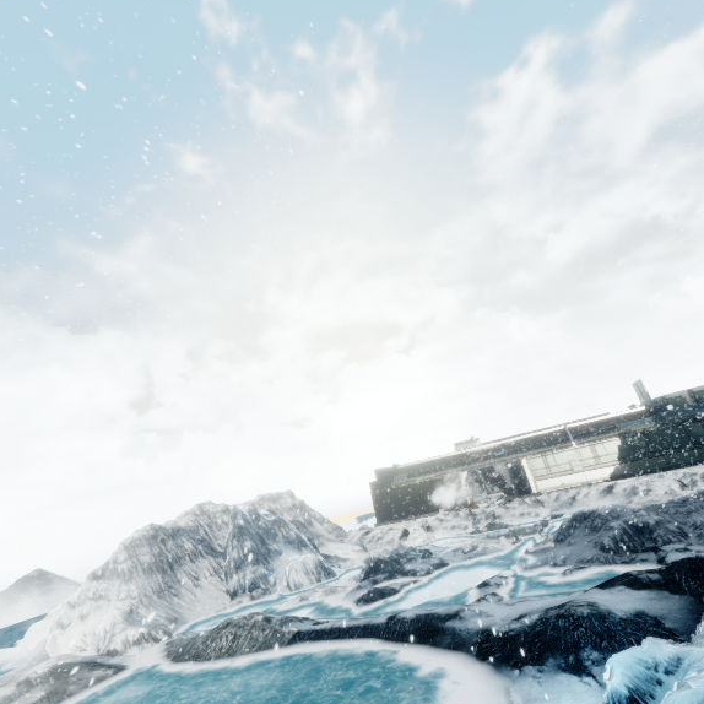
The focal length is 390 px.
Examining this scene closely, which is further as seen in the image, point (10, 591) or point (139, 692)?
point (10, 591)

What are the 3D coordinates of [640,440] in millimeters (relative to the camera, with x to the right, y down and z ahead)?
(21398, 6667, 29487)

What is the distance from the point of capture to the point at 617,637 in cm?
870

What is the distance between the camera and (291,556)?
1041 inches

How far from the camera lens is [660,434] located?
95.3ft

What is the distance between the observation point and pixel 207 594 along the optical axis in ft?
77.5

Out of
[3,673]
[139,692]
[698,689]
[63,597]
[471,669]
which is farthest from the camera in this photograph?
[63,597]

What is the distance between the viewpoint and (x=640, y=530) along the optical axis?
15.3m

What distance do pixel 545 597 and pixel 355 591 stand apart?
9421 mm

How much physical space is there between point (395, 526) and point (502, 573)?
17.3 meters

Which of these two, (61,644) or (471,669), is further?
(61,644)

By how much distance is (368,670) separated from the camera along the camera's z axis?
1142 cm

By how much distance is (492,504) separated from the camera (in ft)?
104

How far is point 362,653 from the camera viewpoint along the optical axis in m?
12.4

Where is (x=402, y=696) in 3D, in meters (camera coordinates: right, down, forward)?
(1.21, 8.29, 9.71)

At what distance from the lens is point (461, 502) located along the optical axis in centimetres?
3393

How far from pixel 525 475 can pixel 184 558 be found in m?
26.0

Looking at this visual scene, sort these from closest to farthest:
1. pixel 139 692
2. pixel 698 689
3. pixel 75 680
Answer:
pixel 698 689, pixel 139 692, pixel 75 680

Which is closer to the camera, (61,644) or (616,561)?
(616,561)

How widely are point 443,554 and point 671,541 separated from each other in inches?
438

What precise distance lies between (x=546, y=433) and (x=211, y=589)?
28563mm

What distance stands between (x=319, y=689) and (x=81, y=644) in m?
14.9

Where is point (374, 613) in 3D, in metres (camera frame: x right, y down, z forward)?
(0.89, 10.51, 16.04)
